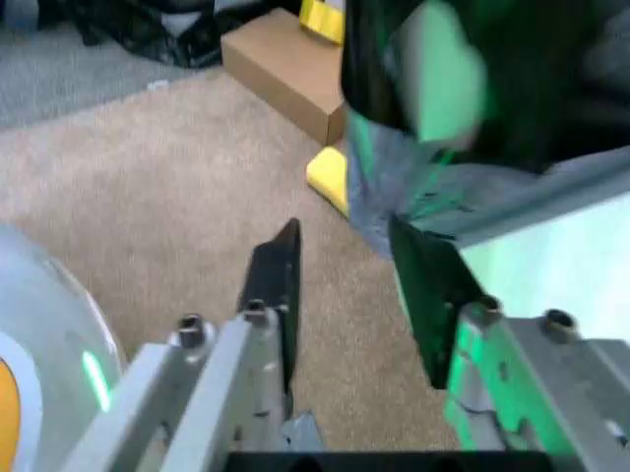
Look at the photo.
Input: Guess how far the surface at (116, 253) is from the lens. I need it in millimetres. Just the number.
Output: 453
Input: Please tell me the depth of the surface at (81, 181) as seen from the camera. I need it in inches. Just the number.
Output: 20.6
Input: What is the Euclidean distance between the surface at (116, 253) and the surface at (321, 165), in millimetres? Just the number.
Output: 333
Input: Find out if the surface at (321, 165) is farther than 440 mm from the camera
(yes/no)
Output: yes
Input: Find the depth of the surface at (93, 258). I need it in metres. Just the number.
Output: 0.445
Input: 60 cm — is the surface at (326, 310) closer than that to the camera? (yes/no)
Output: yes
